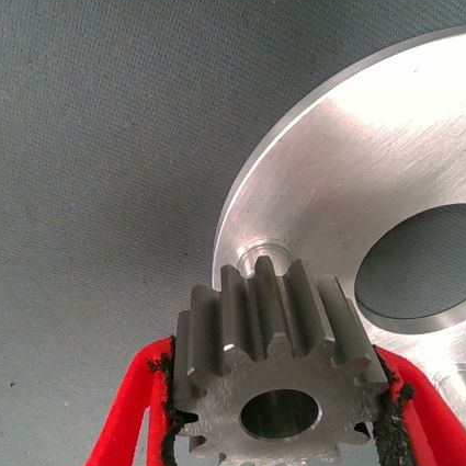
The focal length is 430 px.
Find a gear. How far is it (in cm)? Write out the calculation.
Location: (280, 376)
Endpoints: (173, 394), (368, 339)
Size in the image = sqrt((368 - 173)**2 + (394 - 339)**2) = 203 px
True size ~ 3.6 cm
Distance from the camera = focal length * true size / size in the image = 430 * 3.6 / 203 = 7.6 cm
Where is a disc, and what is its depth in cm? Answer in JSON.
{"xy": [457, 115], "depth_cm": 10.2}
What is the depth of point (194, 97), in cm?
10.1
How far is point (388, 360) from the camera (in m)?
0.080
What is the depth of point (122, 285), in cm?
13.2
